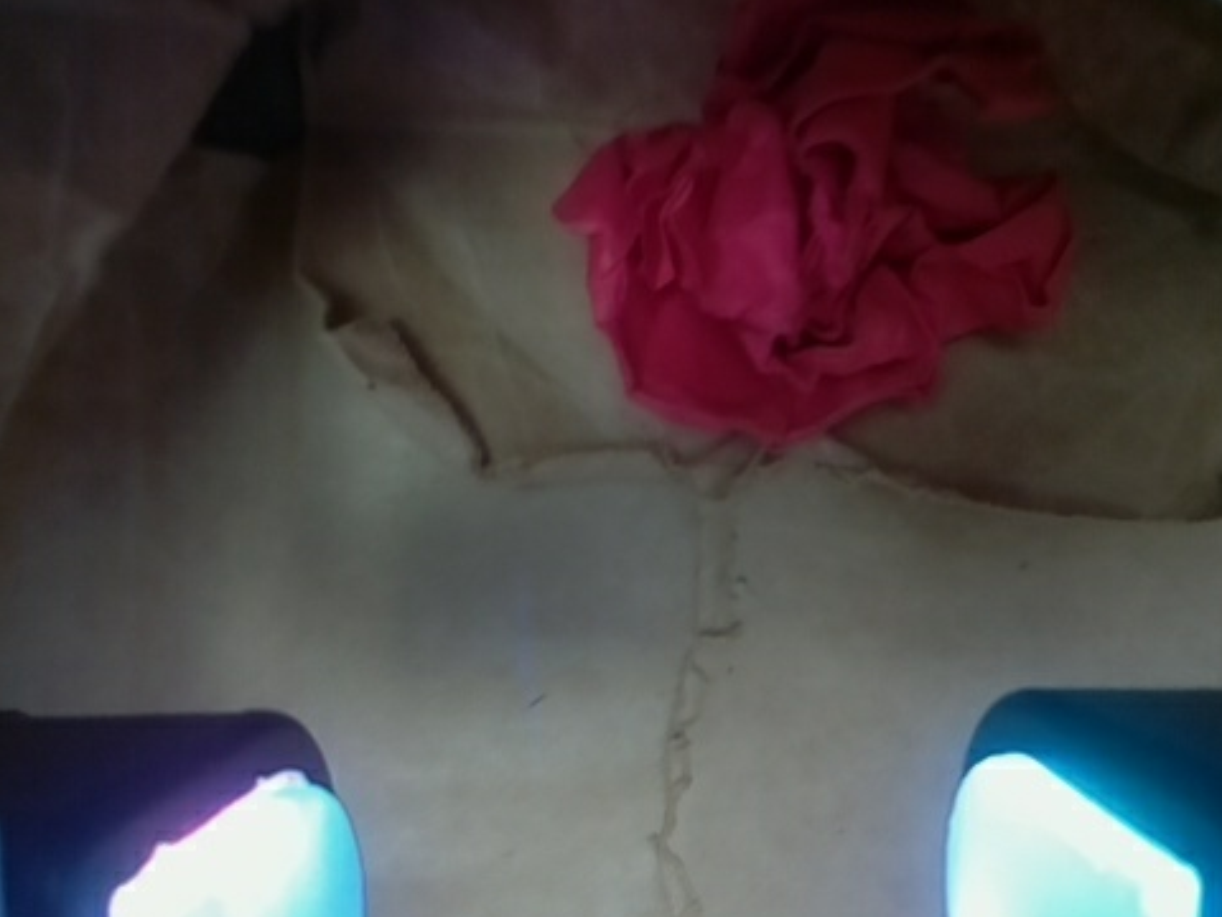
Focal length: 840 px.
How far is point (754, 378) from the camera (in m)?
0.108
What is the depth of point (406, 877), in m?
0.128
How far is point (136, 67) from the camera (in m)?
0.066
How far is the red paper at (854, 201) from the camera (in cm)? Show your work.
True span ≈ 5.8 cm
Edges: (652, 410), (1019, 32)
Span in the image = √((1019 - 652)² + (410 - 32)²) = 527 px
Distance from the camera = focal length × true span / span in the image = 840 × 5.8 / 527 = 9.2 cm
